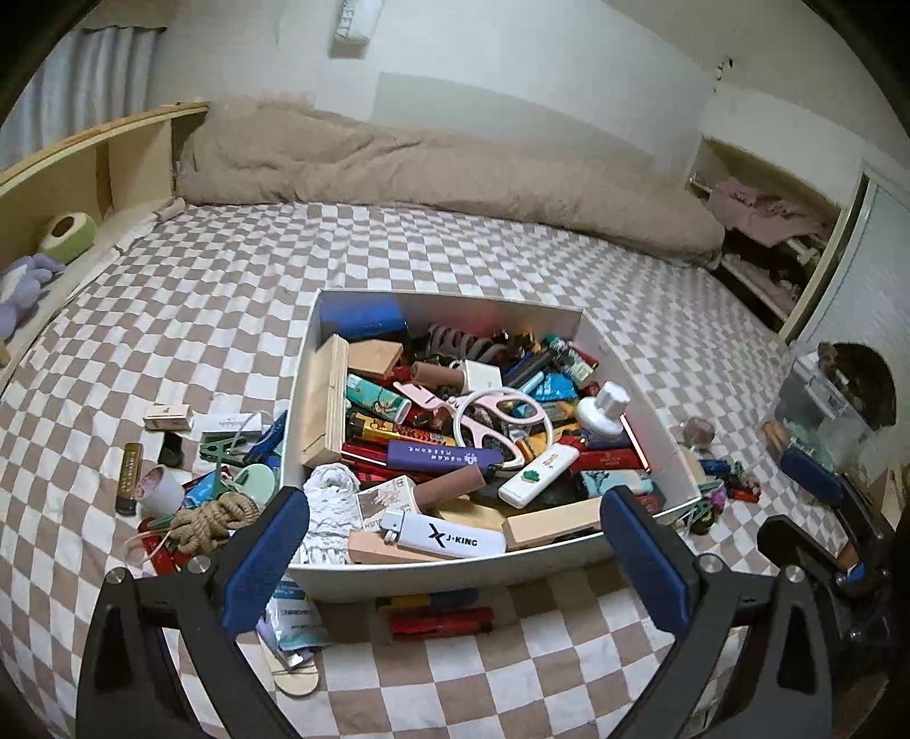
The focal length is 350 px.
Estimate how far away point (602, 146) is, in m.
1.06
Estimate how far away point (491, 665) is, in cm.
20.5
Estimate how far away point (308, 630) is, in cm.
18.6
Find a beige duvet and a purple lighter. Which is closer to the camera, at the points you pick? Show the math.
Beige duvet: pixel (257, 152), depth: about 65.6 cm
Purple lighter: pixel (405, 455), depth: about 22.8 cm
Compare the depths: 22.8 < 65.6
Closer: purple lighter
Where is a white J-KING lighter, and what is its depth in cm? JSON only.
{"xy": [412, 530], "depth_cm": 19.1}
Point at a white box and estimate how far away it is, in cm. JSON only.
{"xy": [339, 583], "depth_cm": 17.3}
